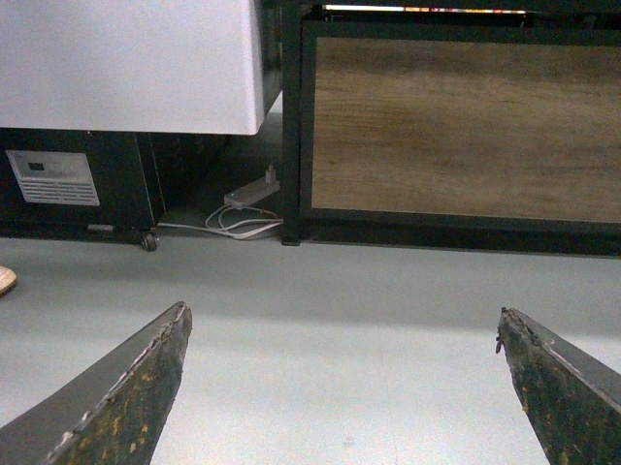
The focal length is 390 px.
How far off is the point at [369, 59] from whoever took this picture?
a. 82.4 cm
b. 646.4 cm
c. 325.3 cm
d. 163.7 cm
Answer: a
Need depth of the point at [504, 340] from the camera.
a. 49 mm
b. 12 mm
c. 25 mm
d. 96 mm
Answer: d
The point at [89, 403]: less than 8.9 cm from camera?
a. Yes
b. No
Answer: a
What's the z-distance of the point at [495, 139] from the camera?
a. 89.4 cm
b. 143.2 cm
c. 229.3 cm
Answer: a
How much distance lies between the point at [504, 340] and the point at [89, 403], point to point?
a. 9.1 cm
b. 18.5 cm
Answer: a
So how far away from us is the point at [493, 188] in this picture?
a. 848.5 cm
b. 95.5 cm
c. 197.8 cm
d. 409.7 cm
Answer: b
